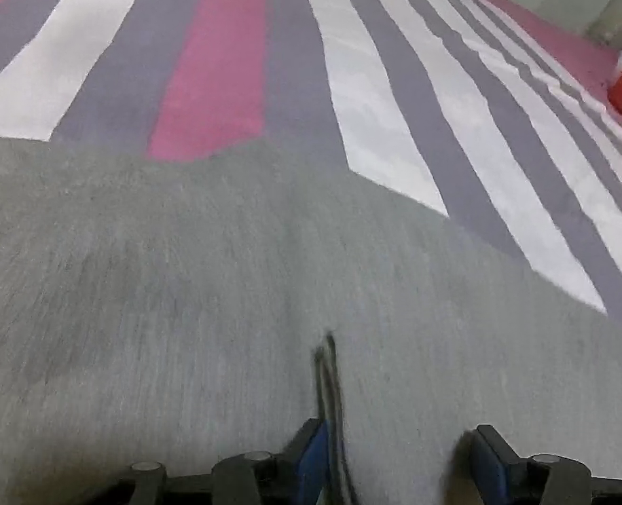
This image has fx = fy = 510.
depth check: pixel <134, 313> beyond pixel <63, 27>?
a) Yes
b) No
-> b
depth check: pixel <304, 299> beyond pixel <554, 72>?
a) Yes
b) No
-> b
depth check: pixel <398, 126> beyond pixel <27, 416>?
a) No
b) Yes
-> b
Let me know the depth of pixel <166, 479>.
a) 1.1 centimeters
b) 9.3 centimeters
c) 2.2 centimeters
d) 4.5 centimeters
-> b
